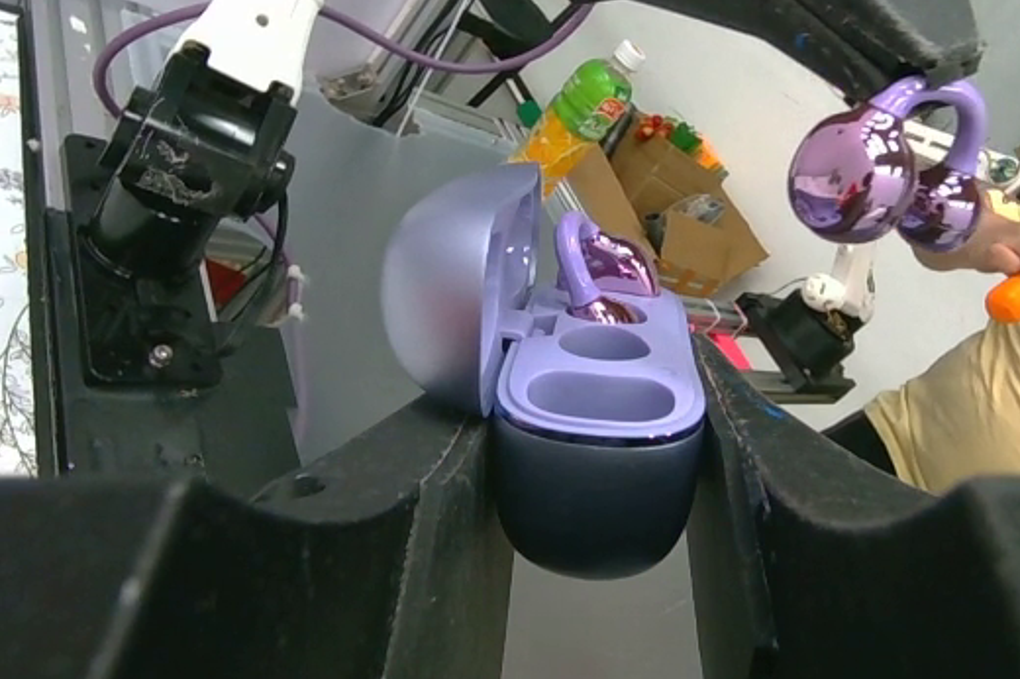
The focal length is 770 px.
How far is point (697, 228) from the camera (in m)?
2.236
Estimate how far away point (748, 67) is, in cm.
246.1
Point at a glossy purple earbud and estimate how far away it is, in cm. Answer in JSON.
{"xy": [591, 307], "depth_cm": 11.9}
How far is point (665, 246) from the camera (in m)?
2.163
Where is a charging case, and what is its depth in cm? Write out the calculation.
Pixel: (595, 407)
Edge pixels: (449, 185), (672, 546)
Size in the image = √((672 − 449)² + (546 − 185)²) = 424 px
True size ≈ 5.3 cm
Depth = focal length × true size ÷ size in the image = 770 × 5.3 ÷ 424 = 9.6 cm
